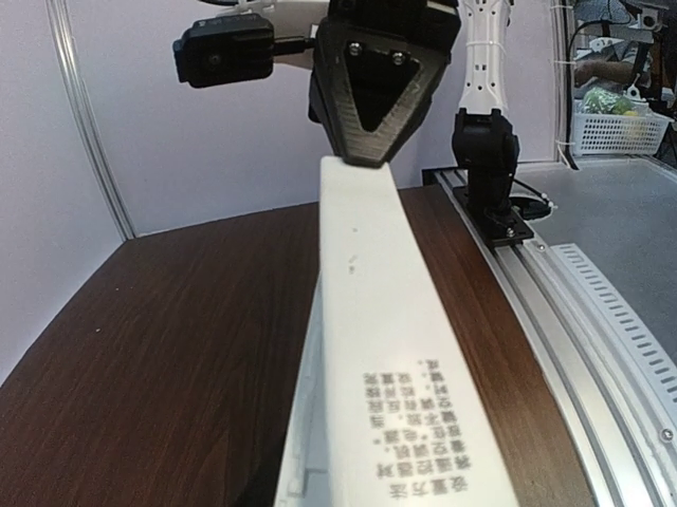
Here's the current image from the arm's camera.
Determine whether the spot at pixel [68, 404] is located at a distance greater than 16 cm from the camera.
yep
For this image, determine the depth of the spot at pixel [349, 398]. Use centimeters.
5.6 cm
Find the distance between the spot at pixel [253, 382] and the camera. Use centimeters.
31.2 cm
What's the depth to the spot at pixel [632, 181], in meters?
0.532 m
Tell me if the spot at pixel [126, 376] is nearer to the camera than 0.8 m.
yep
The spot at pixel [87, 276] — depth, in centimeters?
62.5 cm
